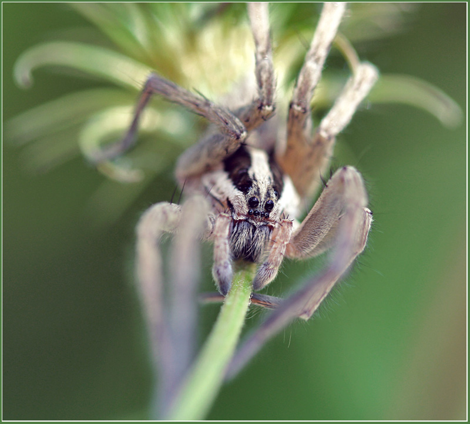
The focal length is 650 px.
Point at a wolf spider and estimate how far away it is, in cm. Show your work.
Position in the image: (264, 174)
Opposite edges: (215, 296), (330, 3)
Size in the image = sqrt((330 - 215)^2 + (296 - 3)^2) = 315 px
Physical size ≈ 2.2 cm
Depth = focal length * physical size / size in the image = 650 * 2.2 / 315 = 4.5 cm
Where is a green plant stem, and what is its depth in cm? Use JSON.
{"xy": [214, 353], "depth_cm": 3.6}
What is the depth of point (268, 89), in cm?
4.6
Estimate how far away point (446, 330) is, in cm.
6.3
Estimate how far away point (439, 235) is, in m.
0.066
